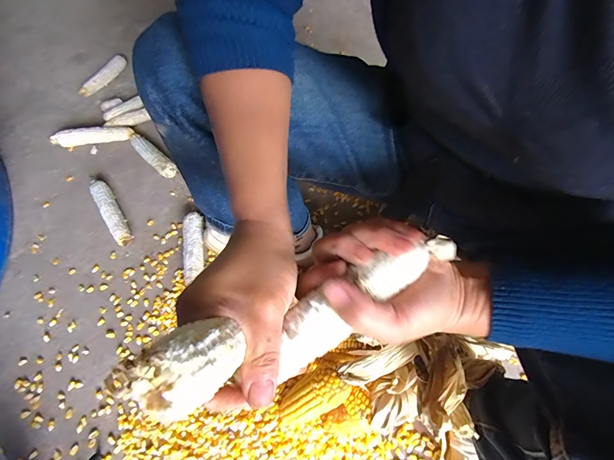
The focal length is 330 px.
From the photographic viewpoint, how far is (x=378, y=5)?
0.794ft

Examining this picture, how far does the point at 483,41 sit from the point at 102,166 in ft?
2.831

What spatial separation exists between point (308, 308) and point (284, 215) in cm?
6.7

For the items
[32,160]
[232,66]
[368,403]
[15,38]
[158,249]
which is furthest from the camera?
[15,38]

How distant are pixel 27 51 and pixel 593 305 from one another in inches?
57.45

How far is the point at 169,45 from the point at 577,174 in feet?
1.064

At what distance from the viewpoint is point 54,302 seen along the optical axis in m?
0.635

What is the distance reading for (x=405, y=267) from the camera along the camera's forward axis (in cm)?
21.4

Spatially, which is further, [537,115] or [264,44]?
[264,44]

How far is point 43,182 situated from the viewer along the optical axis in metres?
0.767

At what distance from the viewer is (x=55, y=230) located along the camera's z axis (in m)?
0.711

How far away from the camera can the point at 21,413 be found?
21.30 inches

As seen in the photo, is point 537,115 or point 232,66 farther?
point 232,66

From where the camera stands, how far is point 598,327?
20.5 cm

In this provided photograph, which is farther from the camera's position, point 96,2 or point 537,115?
point 96,2

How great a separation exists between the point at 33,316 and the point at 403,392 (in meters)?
0.673

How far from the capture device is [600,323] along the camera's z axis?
204 mm

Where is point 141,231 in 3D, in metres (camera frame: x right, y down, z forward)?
(-0.359, 0.003, 0.711)

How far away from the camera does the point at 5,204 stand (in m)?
0.722

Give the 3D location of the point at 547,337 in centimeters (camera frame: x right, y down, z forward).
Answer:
(16.2, 7.3, 22.3)

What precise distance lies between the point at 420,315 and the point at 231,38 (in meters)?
0.232

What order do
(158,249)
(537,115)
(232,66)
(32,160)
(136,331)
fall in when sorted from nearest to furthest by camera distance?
(537,115), (232,66), (136,331), (158,249), (32,160)

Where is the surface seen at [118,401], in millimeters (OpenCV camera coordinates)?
(-316, 288, 552)
